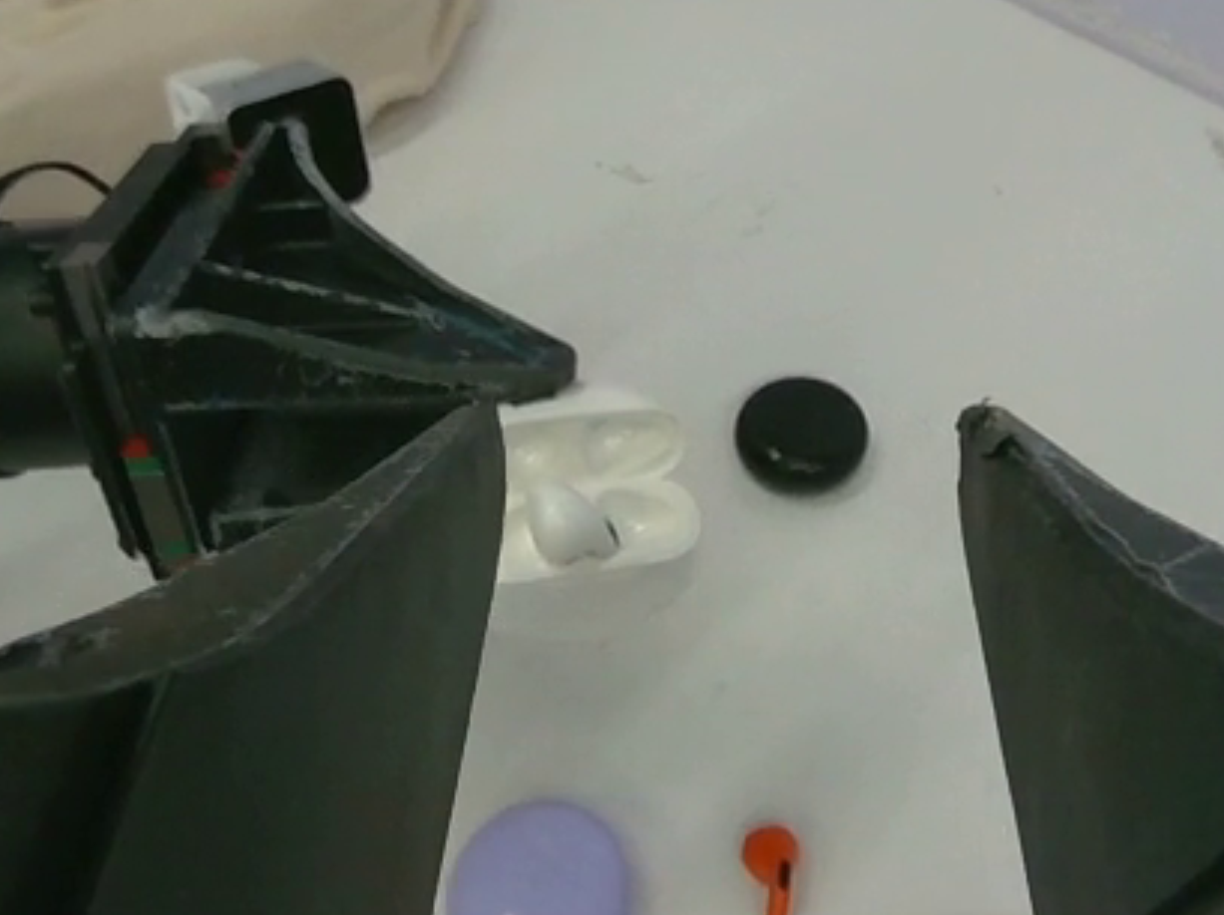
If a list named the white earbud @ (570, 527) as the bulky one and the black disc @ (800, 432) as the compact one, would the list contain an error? Yes
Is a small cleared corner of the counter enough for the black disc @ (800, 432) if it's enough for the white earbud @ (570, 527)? No
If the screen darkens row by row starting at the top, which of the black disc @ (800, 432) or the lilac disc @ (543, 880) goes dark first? The black disc
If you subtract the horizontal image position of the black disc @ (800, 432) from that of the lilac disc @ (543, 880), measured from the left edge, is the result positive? No
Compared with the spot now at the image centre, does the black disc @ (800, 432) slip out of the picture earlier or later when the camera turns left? Earlier
